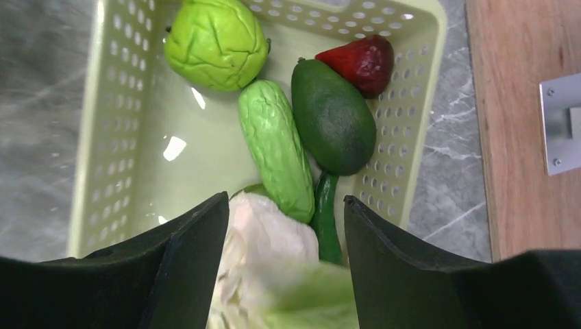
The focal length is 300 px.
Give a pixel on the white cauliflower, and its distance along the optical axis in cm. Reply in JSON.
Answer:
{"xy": [267, 247], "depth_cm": 18.9}

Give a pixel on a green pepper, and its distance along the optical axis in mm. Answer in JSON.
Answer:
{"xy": [216, 42], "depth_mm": 188}

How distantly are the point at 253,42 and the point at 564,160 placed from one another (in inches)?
13.62

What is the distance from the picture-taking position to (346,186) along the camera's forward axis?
11.02 inches

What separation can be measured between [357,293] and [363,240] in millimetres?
25

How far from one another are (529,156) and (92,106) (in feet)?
1.272

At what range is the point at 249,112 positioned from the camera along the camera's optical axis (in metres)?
0.225

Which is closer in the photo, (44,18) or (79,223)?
(79,223)

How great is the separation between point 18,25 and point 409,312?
31.1cm

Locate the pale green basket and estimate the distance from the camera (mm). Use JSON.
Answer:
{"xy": [123, 123], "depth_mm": 201}

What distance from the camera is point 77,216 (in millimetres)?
166

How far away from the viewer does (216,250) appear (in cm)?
12.8

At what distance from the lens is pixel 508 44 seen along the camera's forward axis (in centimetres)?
29.0

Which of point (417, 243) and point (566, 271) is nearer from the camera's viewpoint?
point (566, 271)

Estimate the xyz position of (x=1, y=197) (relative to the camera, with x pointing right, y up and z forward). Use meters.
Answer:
(-0.231, -0.027, 0.231)

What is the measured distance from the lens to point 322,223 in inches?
10.02

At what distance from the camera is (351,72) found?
0.233m

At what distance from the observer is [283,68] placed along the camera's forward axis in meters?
0.259

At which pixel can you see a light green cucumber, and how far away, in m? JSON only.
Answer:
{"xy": [277, 147], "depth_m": 0.225}

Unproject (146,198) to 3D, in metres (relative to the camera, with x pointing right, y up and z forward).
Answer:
(-0.126, -0.030, 0.248)

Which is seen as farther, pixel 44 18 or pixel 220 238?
pixel 44 18
